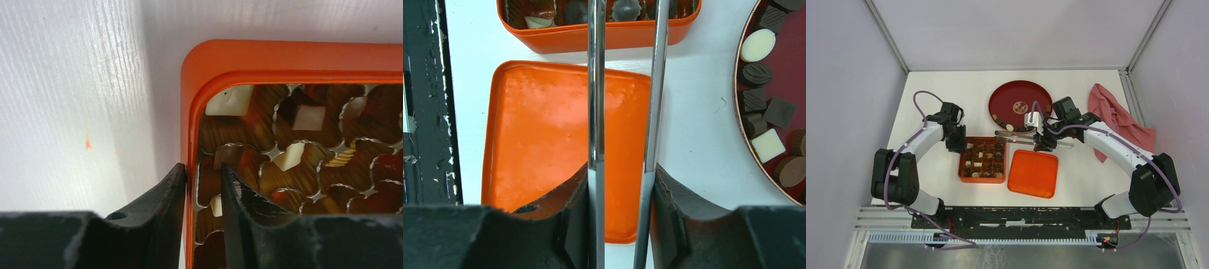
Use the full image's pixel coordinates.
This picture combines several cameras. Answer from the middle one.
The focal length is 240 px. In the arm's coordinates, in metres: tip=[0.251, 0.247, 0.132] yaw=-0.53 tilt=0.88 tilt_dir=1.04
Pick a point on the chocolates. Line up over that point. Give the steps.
Chocolates: at (780, 112)
Where the gripper would land: (622, 150)
Gap right in the image ~ 0.162 m
Gap up in the image ~ 0.040 m
Image right, in the arm's axes = (cos(yaw), sin(yaw)) = (cos(-0.53), sin(-0.53)) = (0.863, -0.506)
Image up, in the arm's axes = (-sin(yaw), cos(yaw)) = (0.506, 0.863)
Move = gap right * image right + gap up * image up = 0.162 * (0.863, -0.506) + 0.040 * (0.506, 0.863) = (0.160, -0.047) m
Goal = tip + move = (0.251, 0.247) + (0.160, -0.047) = (0.411, 0.200) m
Distance to move = sqrt(0.160**2 + (-0.047)**2) = 0.167 m
Lined up to begin with (within 0.02 m)? 0.167 >= 0.02, so no
